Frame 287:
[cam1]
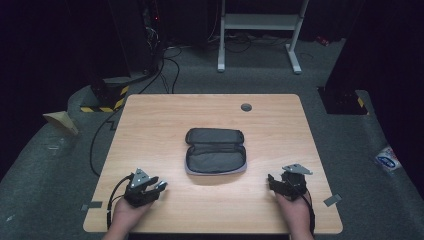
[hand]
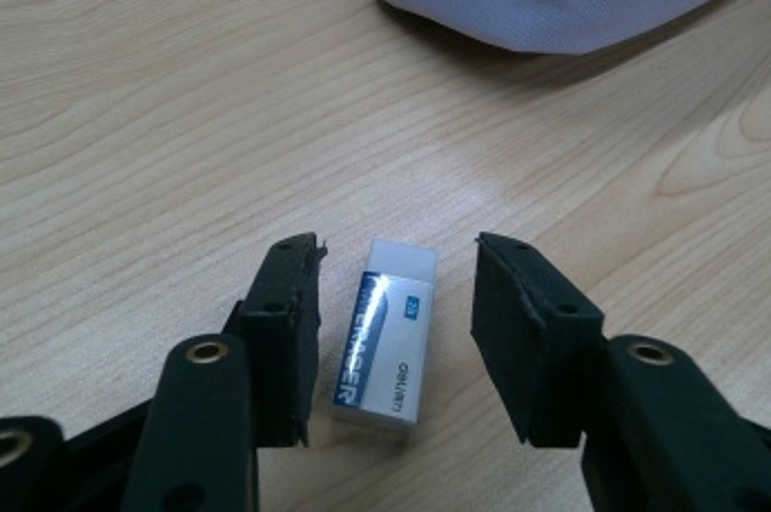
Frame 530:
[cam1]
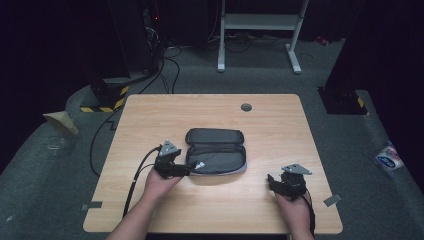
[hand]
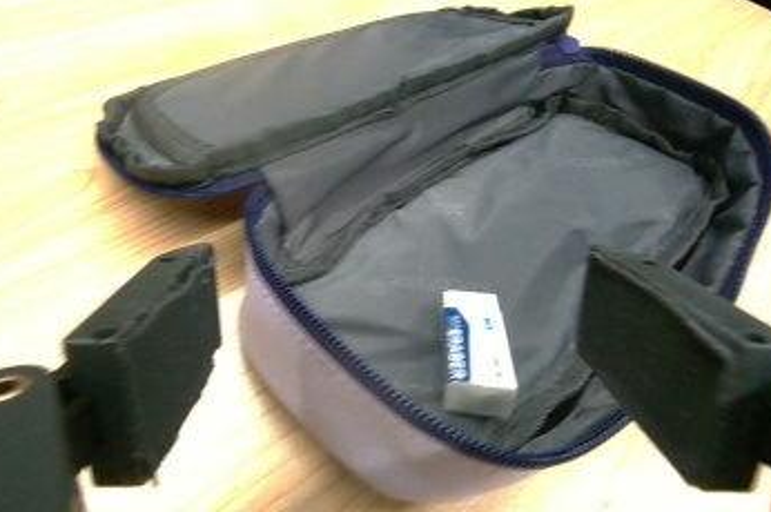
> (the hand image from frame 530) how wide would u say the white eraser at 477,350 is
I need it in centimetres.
1.7 centimetres wide.
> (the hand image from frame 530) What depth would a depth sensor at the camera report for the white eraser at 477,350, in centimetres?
It's about 13.6 centimetres away.
